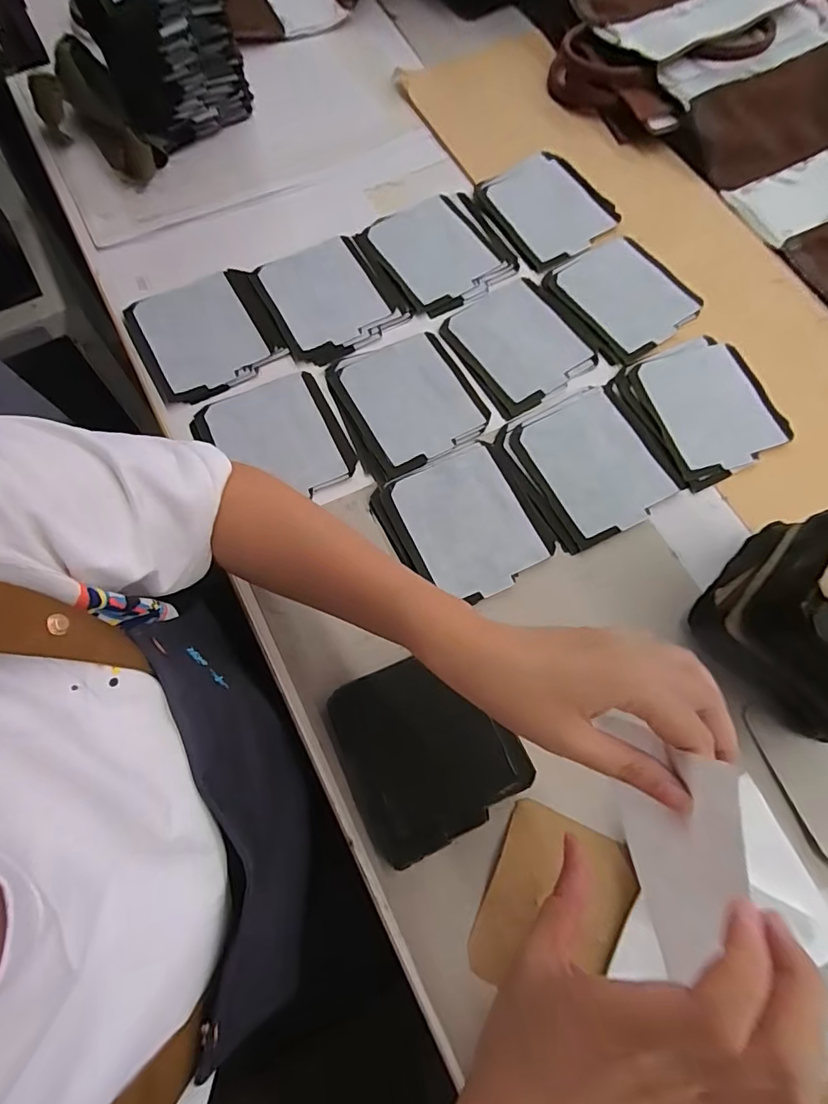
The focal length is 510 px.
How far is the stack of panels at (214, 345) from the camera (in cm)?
53.7
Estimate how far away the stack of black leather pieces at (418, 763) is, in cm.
40.2
